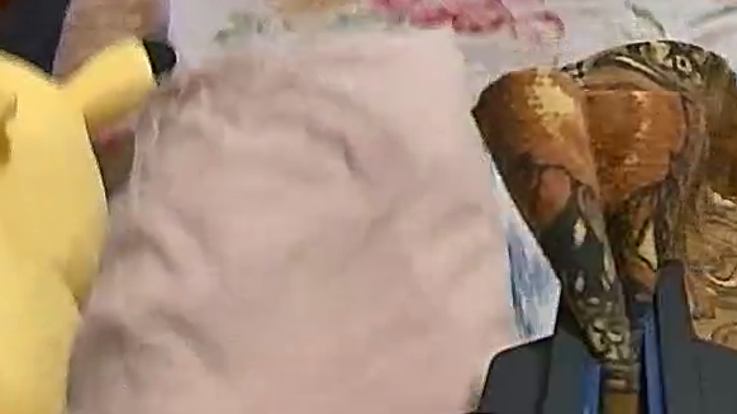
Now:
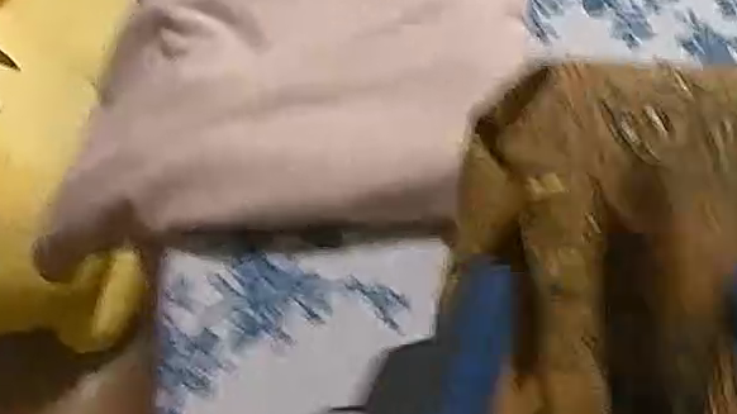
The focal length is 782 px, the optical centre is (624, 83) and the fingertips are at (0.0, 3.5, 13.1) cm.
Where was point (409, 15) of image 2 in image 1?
[385, 339]
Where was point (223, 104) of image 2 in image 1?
out of view
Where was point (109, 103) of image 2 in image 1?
[76, 407]
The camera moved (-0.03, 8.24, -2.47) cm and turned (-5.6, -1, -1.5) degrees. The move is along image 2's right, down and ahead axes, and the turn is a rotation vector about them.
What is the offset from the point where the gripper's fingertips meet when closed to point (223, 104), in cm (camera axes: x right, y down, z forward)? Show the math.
Same point in image 1: out of view, so can't triangulate
Estimated depth ≈ 22.5 cm
Right of the camera ≈ -12.8 cm
Down from the camera ≈ 0.7 cm
From the fingertips = (right, down, depth) - fingertips = (-12.8, 0.7, 22.5) - (0.0, 3.5, 13.1) = (-12.8, -2.8, 9.4) cm
Between the fingers? no
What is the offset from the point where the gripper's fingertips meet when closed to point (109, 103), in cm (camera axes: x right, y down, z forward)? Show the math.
Same point in image 1: (76, 407)
Lens distortion: too large to triangulate
Estimated depth ≈ 23.7 cm
Right of the camera ≈ -18.6 cm
Down from the camera ≈ 0.7 cm
From the fingertips = (right, down, depth) - fingertips = (-18.6, 0.7, 23.7) - (0.0, 3.5, 13.1) = (-18.6, -2.8, 10.6) cm
Between the fingers? no
